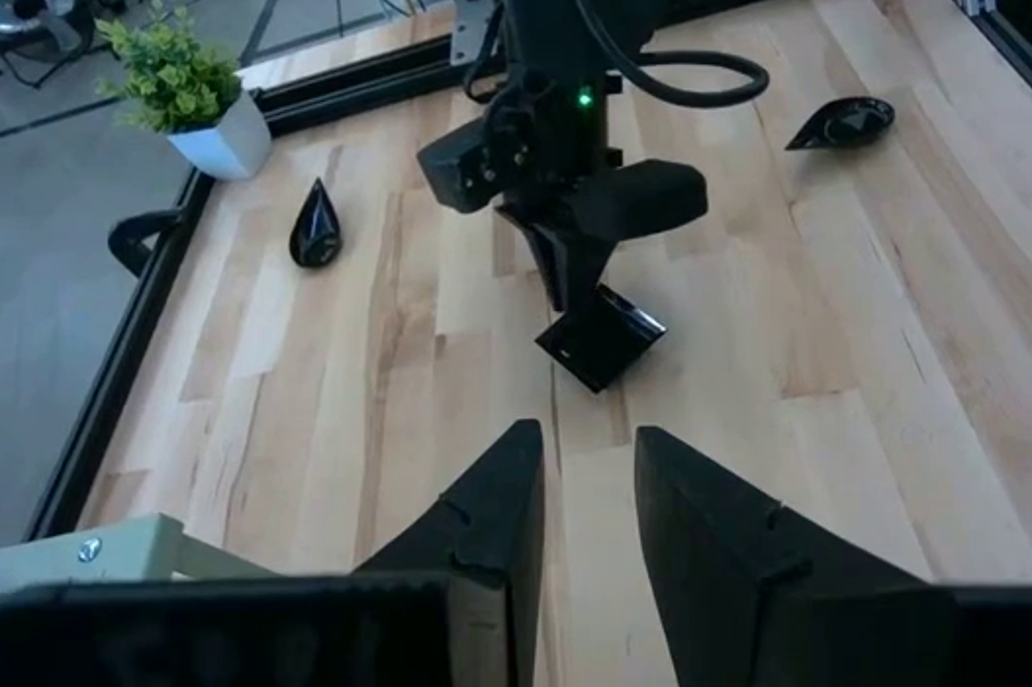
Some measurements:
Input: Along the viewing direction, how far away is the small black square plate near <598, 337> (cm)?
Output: 41 cm
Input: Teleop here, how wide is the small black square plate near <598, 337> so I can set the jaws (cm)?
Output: 6 cm
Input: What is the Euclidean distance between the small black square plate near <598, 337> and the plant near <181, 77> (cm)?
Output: 46 cm
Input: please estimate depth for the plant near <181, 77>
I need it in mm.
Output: 564 mm
